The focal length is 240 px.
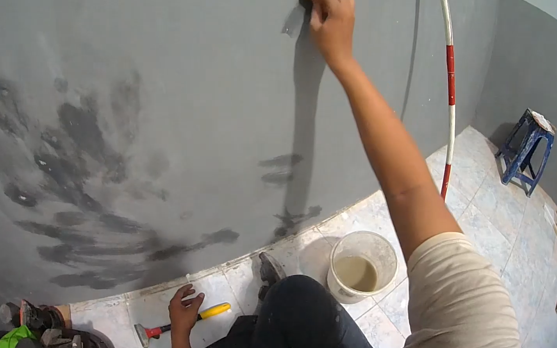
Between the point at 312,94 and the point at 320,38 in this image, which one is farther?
the point at 312,94

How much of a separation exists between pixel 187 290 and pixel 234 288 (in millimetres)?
193

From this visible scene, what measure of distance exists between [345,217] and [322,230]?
11.6cm

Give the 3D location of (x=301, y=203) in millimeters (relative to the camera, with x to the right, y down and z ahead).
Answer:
(75, 96, 782)

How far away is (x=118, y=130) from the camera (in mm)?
353

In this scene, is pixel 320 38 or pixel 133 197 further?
pixel 133 197

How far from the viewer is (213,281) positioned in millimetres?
754

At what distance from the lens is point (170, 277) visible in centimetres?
71.9

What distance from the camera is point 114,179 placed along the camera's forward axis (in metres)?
0.405

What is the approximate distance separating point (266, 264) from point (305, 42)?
0.608m

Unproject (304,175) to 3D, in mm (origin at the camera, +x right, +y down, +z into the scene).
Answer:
(75, 6, 690)

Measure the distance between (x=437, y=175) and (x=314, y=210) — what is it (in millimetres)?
812

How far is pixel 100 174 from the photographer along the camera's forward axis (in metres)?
0.380

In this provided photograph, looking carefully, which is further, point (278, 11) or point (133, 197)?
point (133, 197)

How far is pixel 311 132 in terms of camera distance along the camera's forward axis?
1.945ft

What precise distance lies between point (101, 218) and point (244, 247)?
0.485 meters

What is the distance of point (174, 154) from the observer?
44.8 centimetres

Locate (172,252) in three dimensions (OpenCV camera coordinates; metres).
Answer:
(-0.309, 0.240, 0.637)

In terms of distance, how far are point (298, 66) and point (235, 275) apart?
686 mm

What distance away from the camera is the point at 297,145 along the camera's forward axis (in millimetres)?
595

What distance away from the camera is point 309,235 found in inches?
35.08
